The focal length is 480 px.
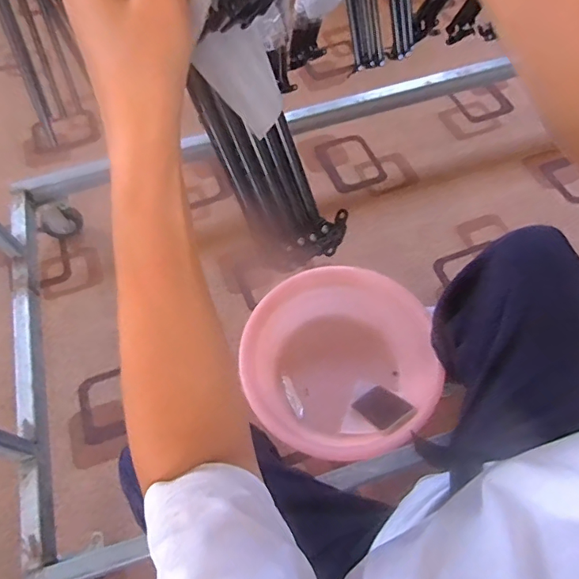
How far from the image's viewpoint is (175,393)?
0.266 metres

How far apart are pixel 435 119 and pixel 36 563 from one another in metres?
1.326

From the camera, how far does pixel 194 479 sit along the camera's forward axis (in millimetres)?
262

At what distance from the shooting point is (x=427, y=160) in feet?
4.167

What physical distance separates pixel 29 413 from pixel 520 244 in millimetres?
794

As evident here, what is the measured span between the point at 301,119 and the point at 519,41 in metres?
0.912

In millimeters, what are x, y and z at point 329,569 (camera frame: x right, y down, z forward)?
(38, 263, 450)

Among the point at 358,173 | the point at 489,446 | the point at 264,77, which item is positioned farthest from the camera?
the point at 358,173

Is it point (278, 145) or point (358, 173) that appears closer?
point (278, 145)

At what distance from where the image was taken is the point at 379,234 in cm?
110.3

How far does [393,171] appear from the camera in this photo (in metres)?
1.234

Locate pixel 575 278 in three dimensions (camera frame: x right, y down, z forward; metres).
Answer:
(0.328, -0.013, 0.550)

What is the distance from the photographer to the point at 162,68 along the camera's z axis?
216mm

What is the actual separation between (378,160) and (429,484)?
95.5cm

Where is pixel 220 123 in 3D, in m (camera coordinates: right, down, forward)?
(-0.041, -0.099, 0.287)

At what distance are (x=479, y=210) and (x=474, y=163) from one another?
12.1cm

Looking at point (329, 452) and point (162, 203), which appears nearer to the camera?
point (162, 203)

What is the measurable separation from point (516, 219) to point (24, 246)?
3.623 ft

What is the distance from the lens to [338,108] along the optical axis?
113.9 cm

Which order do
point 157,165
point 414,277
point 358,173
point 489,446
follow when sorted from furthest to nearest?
1. point 358,173
2. point 414,277
3. point 489,446
4. point 157,165

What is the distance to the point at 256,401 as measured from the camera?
0.838 meters

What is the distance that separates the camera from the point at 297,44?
0.793 meters

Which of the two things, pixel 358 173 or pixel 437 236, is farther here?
pixel 358 173
